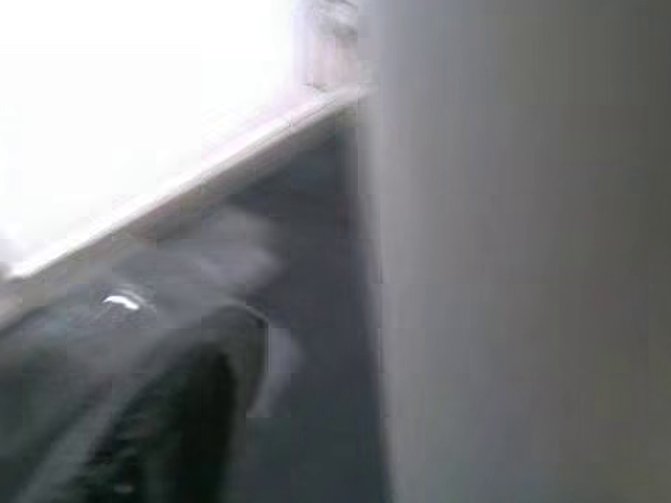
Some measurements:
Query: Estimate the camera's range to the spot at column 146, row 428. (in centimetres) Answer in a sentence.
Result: The z-distance from the camera to the spot at column 146, row 428 is 6.6 cm.
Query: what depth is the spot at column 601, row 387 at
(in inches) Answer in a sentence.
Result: The spot at column 601, row 387 lies at roughly 1.9 in from the camera.
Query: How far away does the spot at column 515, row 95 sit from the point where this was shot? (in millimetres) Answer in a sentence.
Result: Along the camera's viewing axis, the spot at column 515, row 95 is 41 mm out.
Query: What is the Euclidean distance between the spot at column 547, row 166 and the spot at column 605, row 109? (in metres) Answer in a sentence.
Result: The spot at column 605, row 109 lies at a distance from the spot at column 547, row 166 of about 0.006 m.
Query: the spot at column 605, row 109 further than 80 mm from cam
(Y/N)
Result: N
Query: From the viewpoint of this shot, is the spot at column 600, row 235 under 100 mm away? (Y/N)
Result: Y
